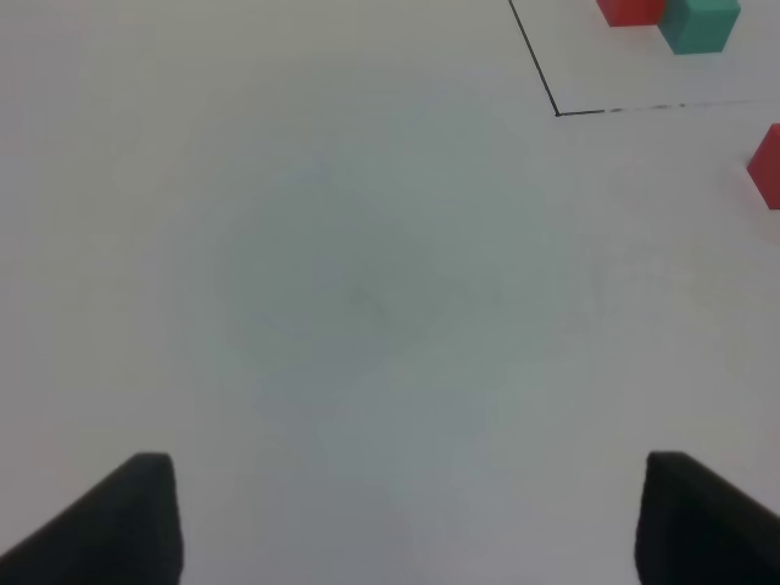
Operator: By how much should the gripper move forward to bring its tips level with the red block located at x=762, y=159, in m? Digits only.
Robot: 0.366
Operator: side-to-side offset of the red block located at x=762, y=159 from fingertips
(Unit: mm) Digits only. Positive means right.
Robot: 230
